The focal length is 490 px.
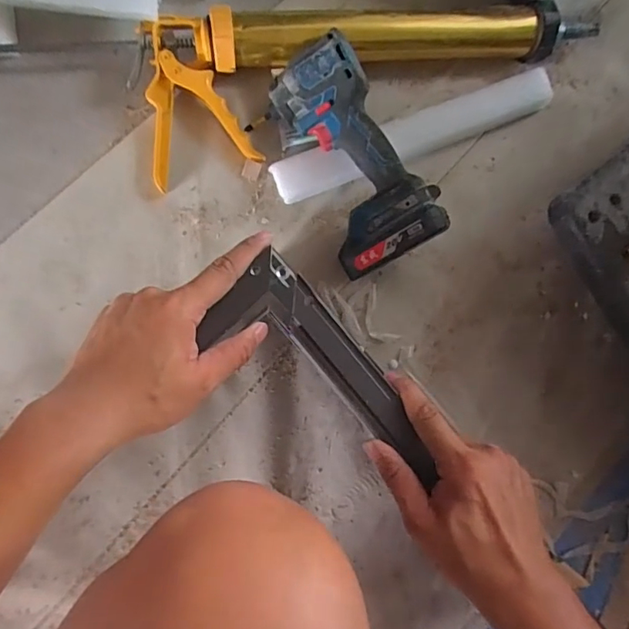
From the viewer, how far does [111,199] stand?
0.535 m

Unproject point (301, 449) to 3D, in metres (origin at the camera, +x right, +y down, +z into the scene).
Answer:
(-0.014, 0.154, 0.563)

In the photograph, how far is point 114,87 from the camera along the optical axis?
0.543 m

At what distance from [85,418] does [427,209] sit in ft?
1.128

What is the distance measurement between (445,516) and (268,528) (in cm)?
17.5

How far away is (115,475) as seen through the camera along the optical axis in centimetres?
53.6

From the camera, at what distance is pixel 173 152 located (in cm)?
54.3

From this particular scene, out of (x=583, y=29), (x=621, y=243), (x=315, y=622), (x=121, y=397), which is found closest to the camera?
(x=315, y=622)

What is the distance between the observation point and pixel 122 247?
53.8 cm

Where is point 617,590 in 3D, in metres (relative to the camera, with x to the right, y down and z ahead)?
(0.371, 0.338, 0.603)

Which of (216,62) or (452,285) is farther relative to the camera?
(452,285)

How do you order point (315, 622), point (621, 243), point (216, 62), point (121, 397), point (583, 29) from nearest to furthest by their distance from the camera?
point (315, 622), point (121, 397), point (621, 243), point (216, 62), point (583, 29)

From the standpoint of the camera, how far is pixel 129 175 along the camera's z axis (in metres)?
0.538

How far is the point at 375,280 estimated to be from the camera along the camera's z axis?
574 millimetres

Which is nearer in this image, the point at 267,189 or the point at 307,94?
the point at 307,94

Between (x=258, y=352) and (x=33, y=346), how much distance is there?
234 millimetres

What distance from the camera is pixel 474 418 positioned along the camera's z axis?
58.9 cm

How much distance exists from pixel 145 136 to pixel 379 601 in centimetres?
58.3

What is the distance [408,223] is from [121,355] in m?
0.293

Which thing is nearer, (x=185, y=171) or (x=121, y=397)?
(x=121, y=397)

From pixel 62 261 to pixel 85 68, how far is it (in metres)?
0.213

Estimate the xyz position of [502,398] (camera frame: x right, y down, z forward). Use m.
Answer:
(0.225, 0.100, 0.592)

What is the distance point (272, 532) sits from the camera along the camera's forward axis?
0.715 ft
